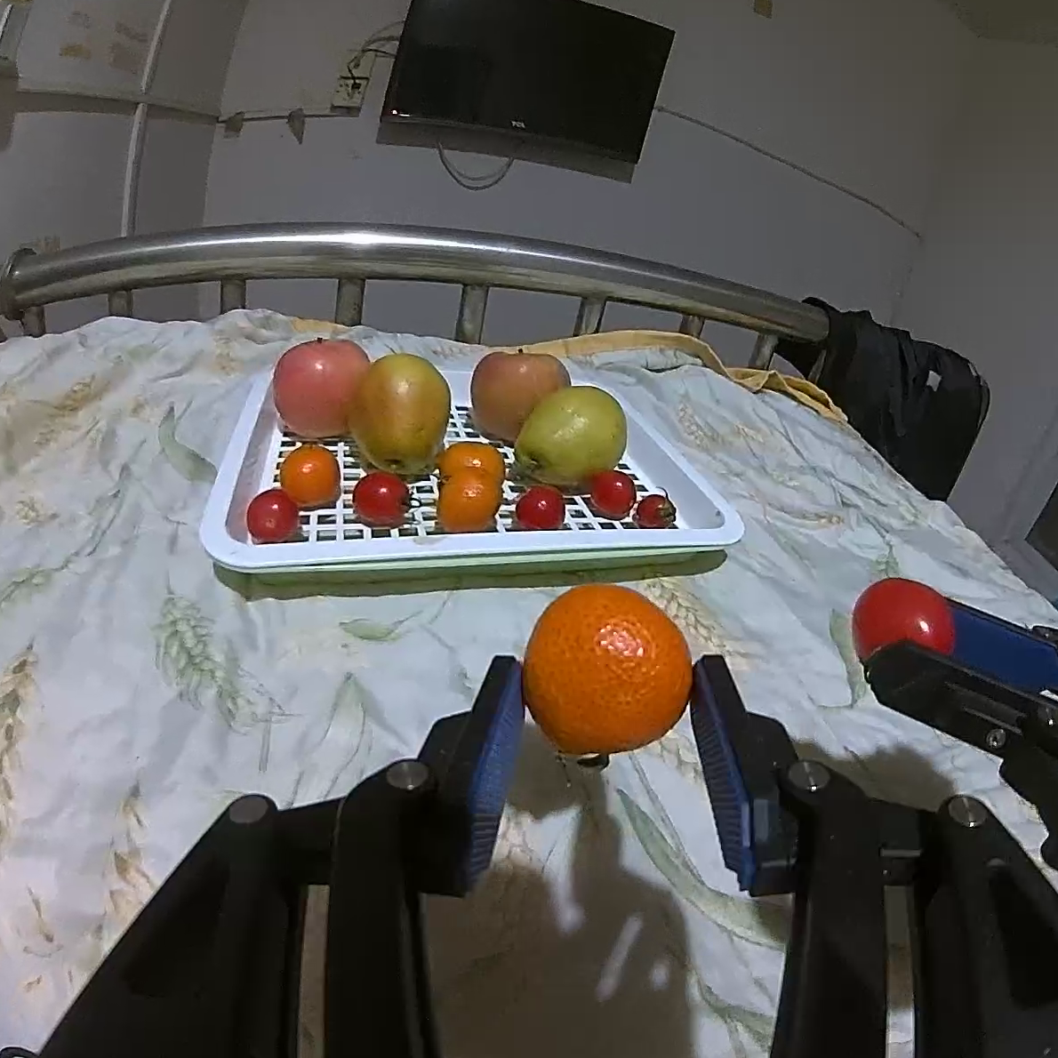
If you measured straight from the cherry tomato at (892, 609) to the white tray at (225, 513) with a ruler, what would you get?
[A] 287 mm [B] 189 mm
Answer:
A
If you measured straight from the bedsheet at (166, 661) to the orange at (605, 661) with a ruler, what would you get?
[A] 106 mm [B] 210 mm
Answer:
B
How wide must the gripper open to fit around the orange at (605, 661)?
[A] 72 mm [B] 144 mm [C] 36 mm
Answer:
C
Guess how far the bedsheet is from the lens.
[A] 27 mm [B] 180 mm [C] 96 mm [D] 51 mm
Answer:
B
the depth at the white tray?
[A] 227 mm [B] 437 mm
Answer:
A
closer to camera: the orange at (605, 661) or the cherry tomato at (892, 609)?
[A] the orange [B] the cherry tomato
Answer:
A
